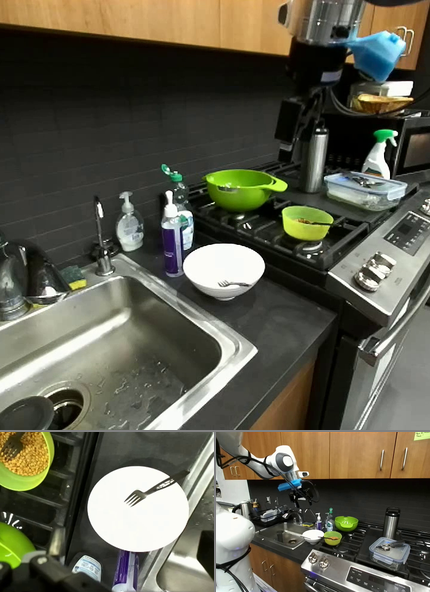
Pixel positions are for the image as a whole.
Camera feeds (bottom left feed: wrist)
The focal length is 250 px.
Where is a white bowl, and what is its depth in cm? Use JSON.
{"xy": [121, 526], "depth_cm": 50.9}
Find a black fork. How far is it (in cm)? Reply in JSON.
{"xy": [157, 487], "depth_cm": 43.0}
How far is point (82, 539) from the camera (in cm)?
60.8
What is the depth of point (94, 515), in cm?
48.0
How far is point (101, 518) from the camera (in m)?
0.49
